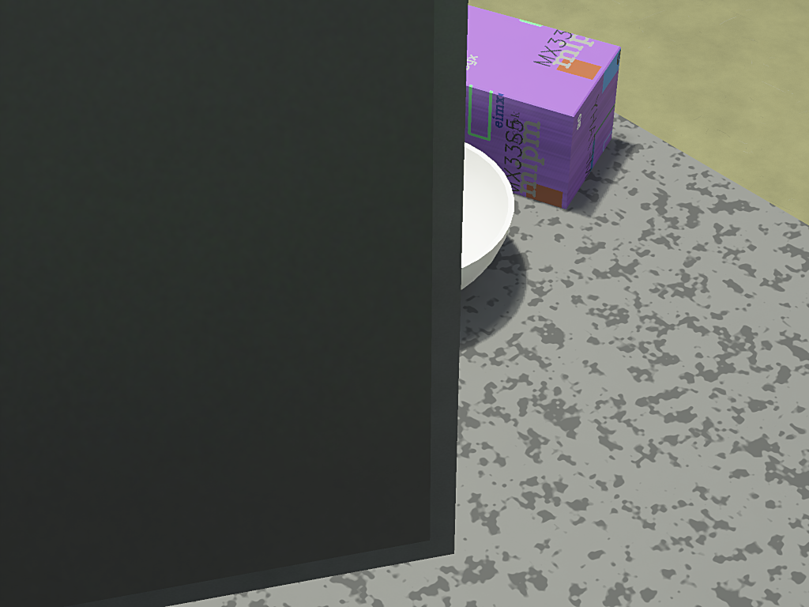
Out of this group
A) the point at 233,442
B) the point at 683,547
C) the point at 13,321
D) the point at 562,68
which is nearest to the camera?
the point at 13,321

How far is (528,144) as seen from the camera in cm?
91.3

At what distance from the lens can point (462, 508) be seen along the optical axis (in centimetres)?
77.9

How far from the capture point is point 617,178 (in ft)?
3.125

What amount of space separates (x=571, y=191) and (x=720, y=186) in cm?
9.0

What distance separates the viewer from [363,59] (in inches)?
16.41

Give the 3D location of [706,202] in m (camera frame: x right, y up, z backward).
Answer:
(0.174, 0.058, -0.937)

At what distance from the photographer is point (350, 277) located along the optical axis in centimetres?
46.9

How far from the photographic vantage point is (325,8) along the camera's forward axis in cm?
40.4

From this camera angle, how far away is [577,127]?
90.0cm

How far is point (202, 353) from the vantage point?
47.7cm

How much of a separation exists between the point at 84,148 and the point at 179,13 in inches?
1.83

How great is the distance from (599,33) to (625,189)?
4.312ft

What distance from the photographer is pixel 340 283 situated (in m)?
0.470

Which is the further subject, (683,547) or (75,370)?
(683,547)

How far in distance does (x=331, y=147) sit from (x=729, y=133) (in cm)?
169.2

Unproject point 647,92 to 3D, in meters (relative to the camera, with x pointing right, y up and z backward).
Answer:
(0.317, 0.276, -2.123)

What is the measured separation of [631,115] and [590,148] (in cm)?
117.3

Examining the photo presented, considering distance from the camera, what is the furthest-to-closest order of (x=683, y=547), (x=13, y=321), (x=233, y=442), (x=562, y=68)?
1. (x=562, y=68)
2. (x=683, y=547)
3. (x=233, y=442)
4. (x=13, y=321)

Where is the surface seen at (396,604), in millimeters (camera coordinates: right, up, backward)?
(-3, -137, -740)

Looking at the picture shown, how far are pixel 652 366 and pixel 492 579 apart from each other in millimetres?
161

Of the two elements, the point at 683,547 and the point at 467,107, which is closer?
the point at 683,547

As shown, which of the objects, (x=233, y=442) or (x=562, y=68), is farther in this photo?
(x=562, y=68)
